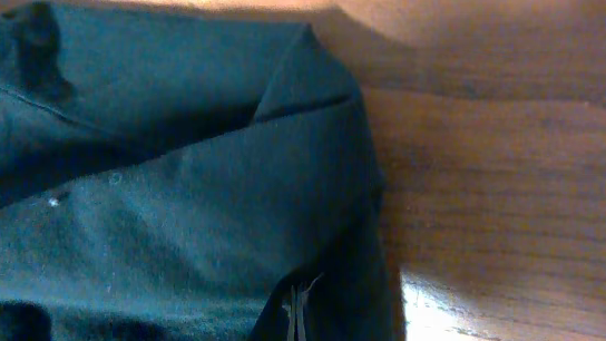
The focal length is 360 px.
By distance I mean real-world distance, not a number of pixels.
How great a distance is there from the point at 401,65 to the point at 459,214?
0.042m

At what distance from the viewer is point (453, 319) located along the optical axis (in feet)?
0.328

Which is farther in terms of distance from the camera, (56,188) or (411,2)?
(56,188)

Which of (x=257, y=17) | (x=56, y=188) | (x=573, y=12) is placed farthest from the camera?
(x=56, y=188)

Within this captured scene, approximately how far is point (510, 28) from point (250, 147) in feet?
0.233

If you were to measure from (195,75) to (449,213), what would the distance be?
0.276 ft

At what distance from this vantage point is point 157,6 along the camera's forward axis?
113 millimetres

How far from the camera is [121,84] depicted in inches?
4.71

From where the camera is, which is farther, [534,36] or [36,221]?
[36,221]

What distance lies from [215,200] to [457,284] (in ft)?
0.234

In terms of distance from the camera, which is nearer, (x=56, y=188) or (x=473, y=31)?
(x=473, y=31)

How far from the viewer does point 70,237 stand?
0.402ft

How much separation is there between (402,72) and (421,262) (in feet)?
0.169

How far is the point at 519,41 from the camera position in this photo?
0.281ft

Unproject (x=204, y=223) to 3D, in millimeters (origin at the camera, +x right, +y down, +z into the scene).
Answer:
(-29, 16, 106)

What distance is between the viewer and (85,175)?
0.419 ft

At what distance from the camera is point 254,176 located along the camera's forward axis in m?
0.101

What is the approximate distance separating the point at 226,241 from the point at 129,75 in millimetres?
64

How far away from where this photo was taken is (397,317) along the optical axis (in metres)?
0.105

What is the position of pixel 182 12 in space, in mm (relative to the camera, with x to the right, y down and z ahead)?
(-37, -49, 111)

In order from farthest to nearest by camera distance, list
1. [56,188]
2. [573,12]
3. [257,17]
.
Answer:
[56,188] → [257,17] → [573,12]

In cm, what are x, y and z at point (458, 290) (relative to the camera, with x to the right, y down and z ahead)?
(4.2, 3.3, 9.8)

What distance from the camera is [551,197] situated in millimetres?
88
